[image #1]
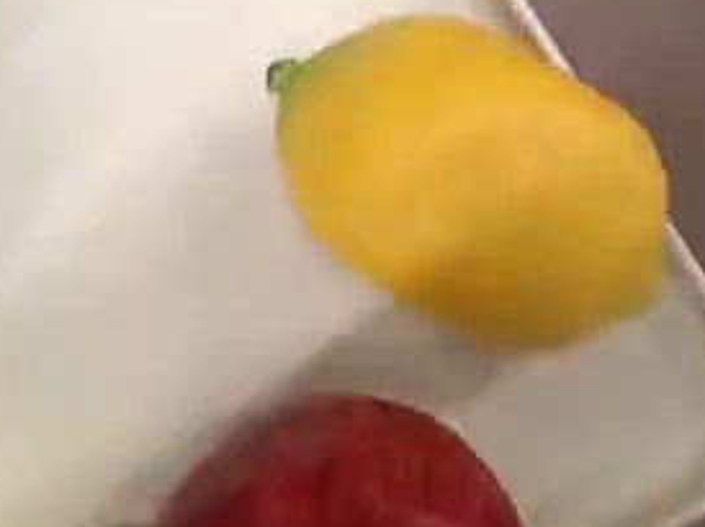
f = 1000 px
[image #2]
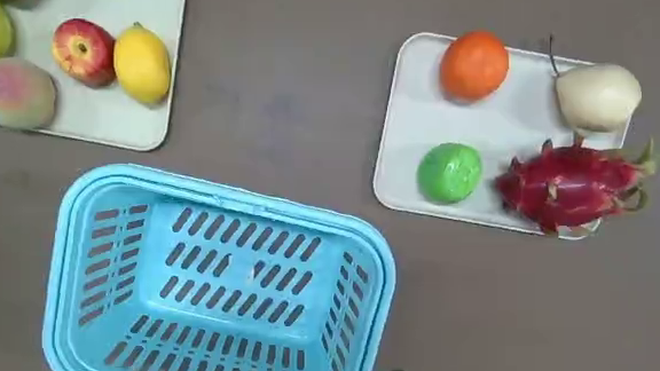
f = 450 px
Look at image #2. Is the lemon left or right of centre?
left
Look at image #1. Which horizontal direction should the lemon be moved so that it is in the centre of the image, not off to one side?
left
